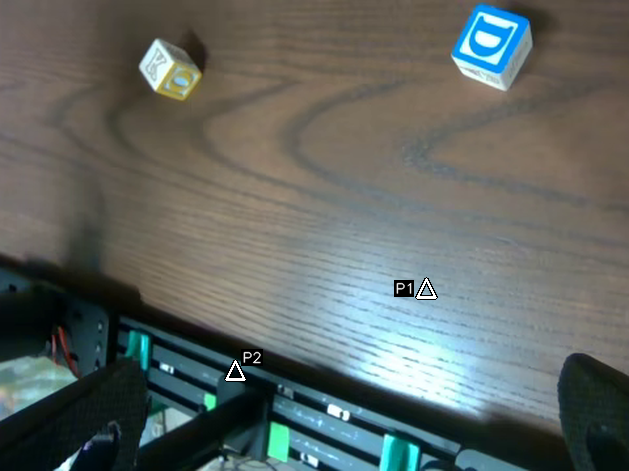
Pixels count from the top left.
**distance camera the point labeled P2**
Somewhere near 32.1 centimetres.

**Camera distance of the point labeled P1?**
It's roughly 26.0 centimetres from the lens.

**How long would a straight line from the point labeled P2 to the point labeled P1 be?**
Around 15.7 centimetres.

